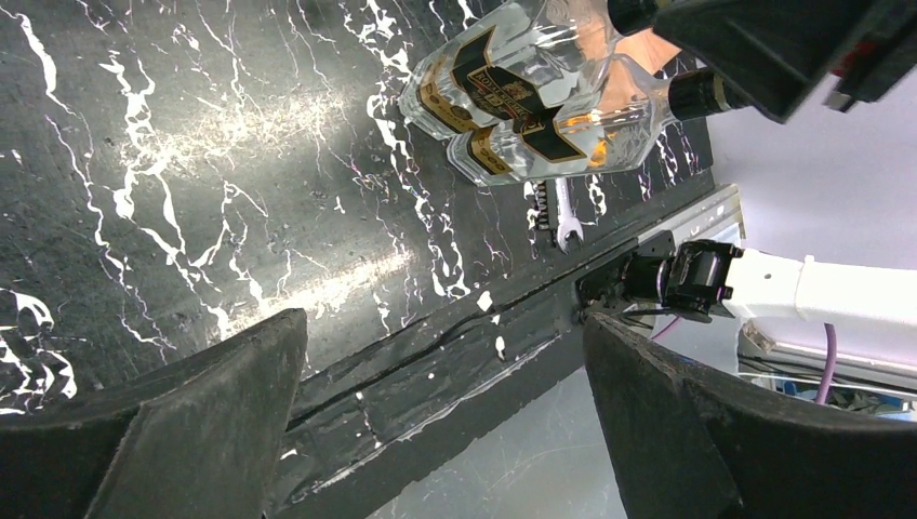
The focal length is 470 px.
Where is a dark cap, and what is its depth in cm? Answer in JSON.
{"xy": [702, 96], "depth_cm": 27.7}
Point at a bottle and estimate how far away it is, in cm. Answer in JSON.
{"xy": [590, 135], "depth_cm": 33.1}
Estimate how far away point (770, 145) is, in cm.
68.4
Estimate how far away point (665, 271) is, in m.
0.556
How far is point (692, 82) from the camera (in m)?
0.279
